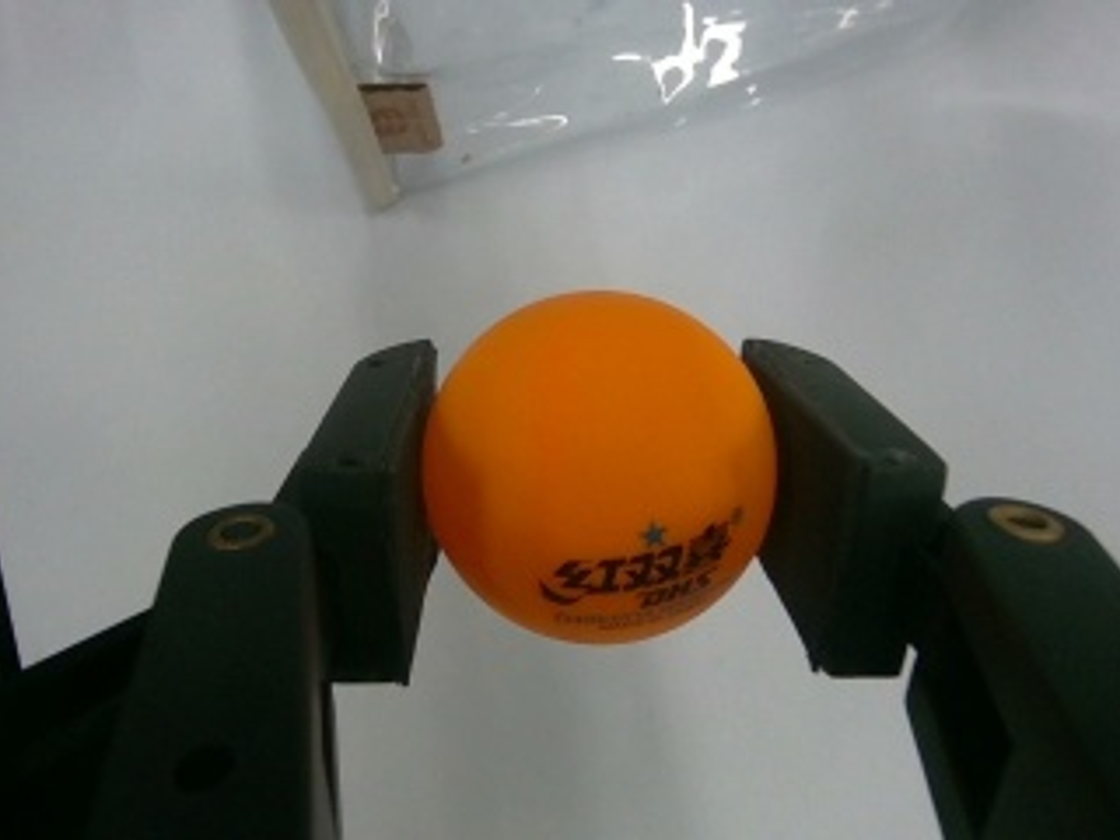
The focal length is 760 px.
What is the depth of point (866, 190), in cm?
22.6
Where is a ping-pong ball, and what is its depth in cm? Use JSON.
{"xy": [600, 460], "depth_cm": 8.2}
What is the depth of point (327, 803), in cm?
5.1
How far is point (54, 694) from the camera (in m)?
0.065
